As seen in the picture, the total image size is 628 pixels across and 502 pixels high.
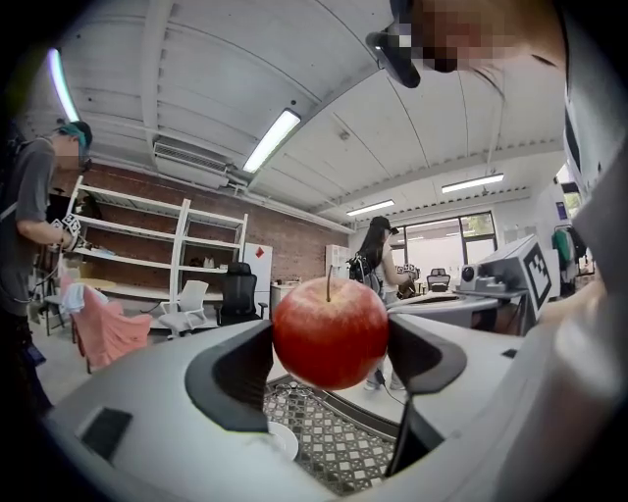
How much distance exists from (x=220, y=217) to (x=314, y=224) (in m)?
2.427

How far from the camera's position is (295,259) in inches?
131.55

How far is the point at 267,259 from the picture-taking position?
2318 mm

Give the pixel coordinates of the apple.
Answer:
(329, 331)

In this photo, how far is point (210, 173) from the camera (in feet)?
5.525

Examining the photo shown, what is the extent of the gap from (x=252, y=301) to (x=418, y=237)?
4148mm

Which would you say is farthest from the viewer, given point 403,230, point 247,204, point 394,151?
point 403,230

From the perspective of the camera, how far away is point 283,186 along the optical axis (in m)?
2.683

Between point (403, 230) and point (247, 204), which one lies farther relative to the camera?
point (403, 230)

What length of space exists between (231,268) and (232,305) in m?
0.456

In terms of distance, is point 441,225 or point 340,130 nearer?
point 340,130

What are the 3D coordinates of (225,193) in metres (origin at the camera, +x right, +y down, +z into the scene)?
(-1.730, -0.960, 2.213)

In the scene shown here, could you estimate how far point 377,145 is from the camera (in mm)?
1624

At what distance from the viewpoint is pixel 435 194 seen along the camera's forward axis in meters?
2.670

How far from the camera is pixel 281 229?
10.249 feet

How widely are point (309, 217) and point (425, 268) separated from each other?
10.683 feet

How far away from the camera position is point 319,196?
3075mm

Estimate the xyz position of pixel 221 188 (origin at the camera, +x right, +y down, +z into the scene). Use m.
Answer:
(-1.781, -1.036, 2.152)
